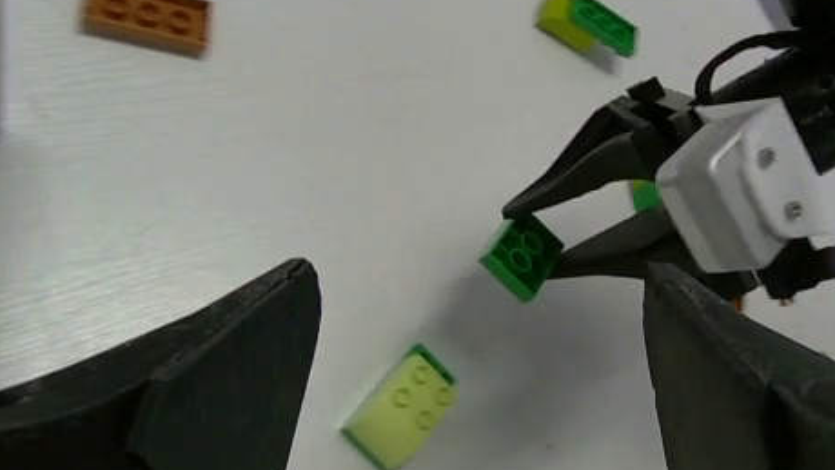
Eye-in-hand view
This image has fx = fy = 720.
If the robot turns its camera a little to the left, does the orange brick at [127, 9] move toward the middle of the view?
Yes

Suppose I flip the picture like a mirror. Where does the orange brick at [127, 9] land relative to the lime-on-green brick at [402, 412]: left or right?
Right

